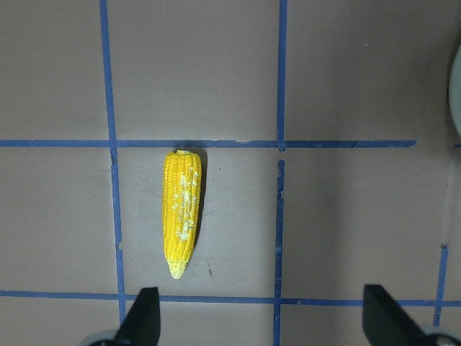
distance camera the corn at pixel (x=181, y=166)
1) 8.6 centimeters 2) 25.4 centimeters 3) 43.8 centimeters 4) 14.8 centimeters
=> 3
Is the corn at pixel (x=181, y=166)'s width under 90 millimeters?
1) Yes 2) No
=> 1
